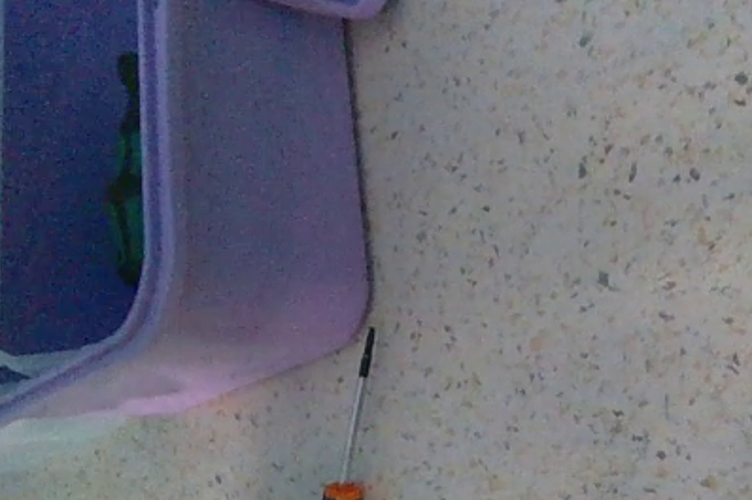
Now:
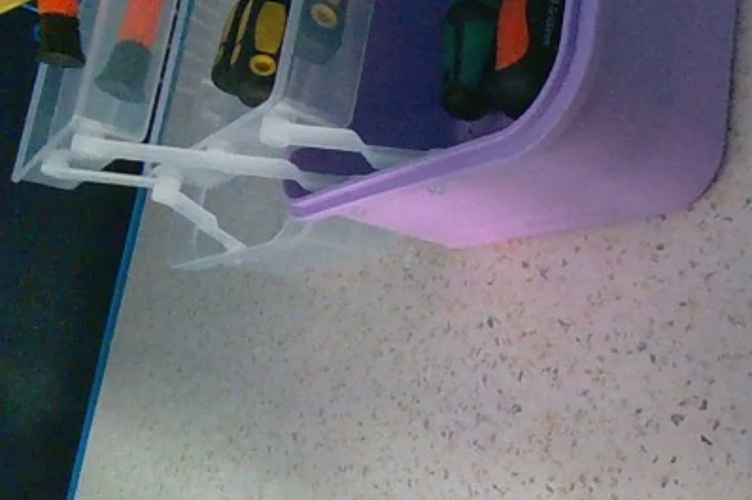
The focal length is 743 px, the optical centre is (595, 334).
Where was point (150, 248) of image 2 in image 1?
out of view
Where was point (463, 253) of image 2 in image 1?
[184, 415]
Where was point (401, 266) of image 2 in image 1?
[131, 439]
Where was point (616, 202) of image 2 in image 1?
[280, 354]
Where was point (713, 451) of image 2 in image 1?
out of view
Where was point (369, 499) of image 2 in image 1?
out of view
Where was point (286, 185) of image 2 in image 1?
out of view
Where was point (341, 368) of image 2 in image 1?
out of view
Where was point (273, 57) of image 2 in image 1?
out of view
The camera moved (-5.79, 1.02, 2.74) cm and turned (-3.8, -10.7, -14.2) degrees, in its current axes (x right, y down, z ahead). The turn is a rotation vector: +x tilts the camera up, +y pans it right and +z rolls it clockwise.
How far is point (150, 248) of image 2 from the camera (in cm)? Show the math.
Same point in image 1: out of view, so can't triangulate
Depth by eye ≈ 62.0 cm
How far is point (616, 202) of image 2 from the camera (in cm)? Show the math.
Same point in image 1: (280, 354)
Lens distortion: small
Without the rotation = (280, 354) rotated by (3.8, 10.7, 14.2) degrees = (442, 248)
Disparity in x = 442 - 616 = -174 px
Pixels from centre = 442 - 595 = -153 px
Depth = (focal length · move right - pixels from centre · move ahead) / disparity = (743 · (-5.79) - (-153) · 2.74) / (-174) = (-4301.97 - (-419.22)) / (-174) = -3882.75 / (-174) = 22.3 cm
